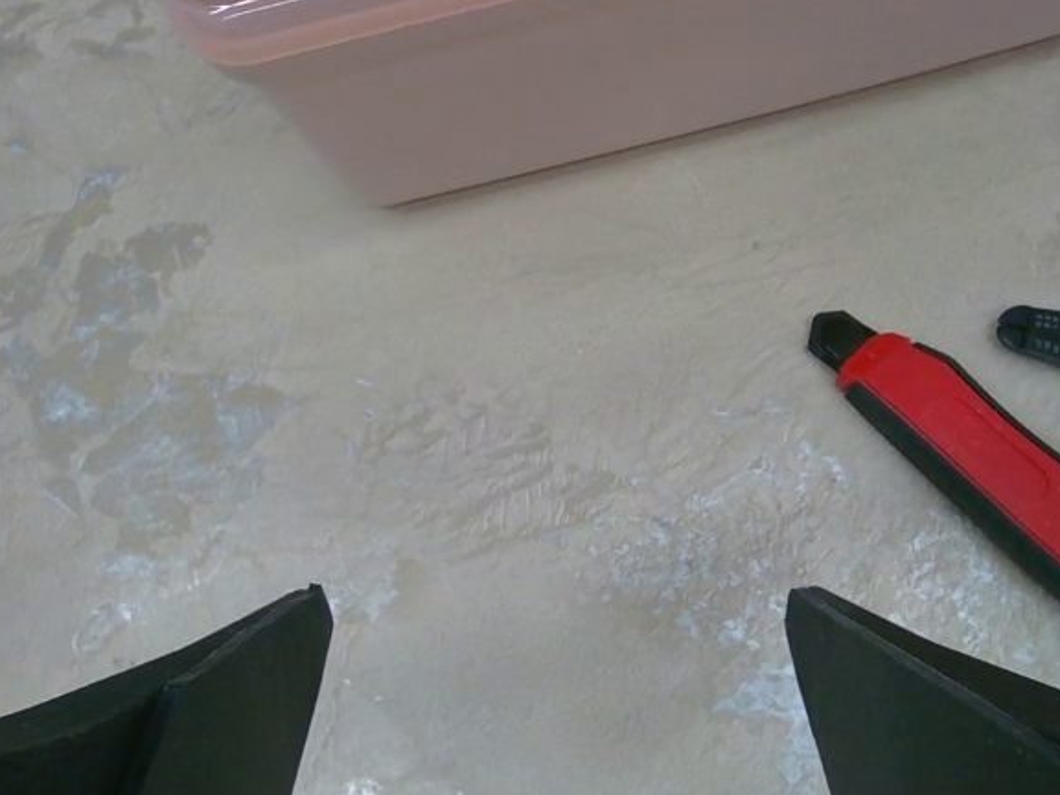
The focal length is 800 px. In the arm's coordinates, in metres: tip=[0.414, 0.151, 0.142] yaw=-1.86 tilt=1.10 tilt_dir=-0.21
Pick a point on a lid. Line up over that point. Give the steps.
Lid: at (265, 10)
Where the gripper would land: (617, 648)
Offset right in the picture ≈ -0.076 m
Offset up in the picture ≈ 0.153 m
Picture right, in the arm's axes = (cos(yaw), sin(yaw)) = (cos(-1.86), sin(-1.86)) = (-0.285, -0.958)
Picture up, in the arm's axes = (-sin(yaw), cos(yaw)) = (0.958, -0.285)
Move = offset right * picture right + offset up * picture up = -0.076 * (-0.285, -0.958) + 0.153 * (0.958, -0.285) = (0.168, 0.029) m
New position = tip + move = (0.414, 0.151) + (0.168, 0.029) = (0.582, 0.180) m
Distance to move = sqrt(0.168^2 + 0.029^2) = 0.170 m
Lined up already (within 0.02 m)? 0.170 >= 0.02, so no
